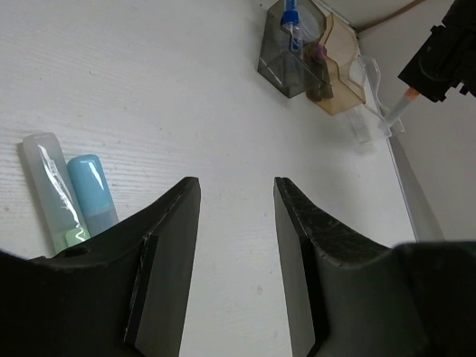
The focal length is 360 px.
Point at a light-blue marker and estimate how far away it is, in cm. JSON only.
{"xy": [91, 194], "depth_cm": 26.2}
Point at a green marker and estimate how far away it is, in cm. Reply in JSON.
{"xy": [48, 191], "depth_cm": 24.6}
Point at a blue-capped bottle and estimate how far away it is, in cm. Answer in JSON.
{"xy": [290, 19], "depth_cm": 51.0}
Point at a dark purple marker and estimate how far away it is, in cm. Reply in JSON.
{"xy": [319, 54], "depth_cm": 55.1}
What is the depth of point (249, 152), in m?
0.429
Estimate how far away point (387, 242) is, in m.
0.611
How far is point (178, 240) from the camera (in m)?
0.104
